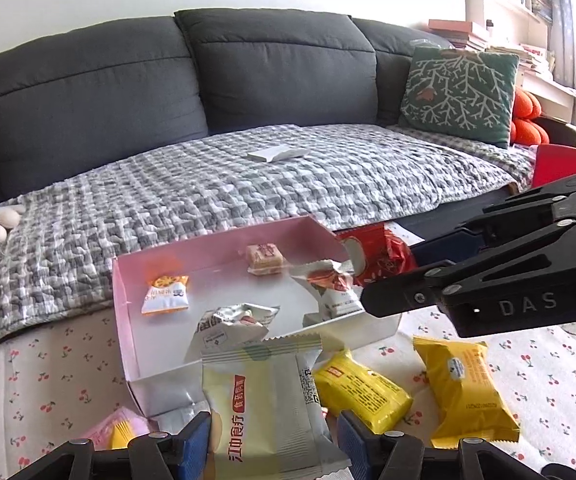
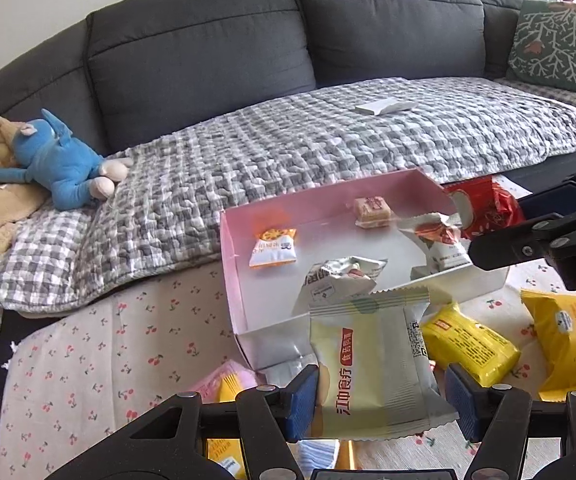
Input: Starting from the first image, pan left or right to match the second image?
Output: left
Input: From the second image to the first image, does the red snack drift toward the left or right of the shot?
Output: left
